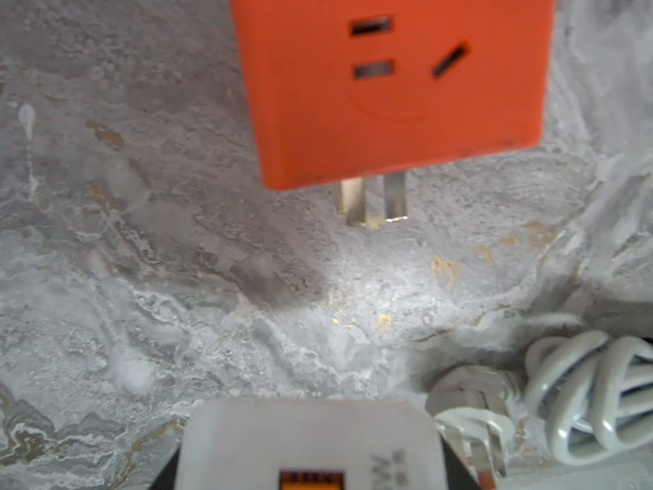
The white plug at 307,439 appears at a camera distance of 6.5 cm.
The camera's distance to the surface at 160,98 comes out to 10.4 cm.
Measured point to point, the surface at 160,98 and the white plug at 307,439 are 10.2 cm apart.
The surface at 80,103 is at a depth of 10.1 cm.
The surface at 549,211 is at a depth of 14.5 cm.
From where the picture was taken, the surface at 349,313 is about 14.6 cm away.
The real-world distance between the surface at 349,313 and the surface at 80,103 is approximately 12.1 cm.
Straight-line distance, the surface at 642,481 to the surface at 134,473: 30.8 cm.
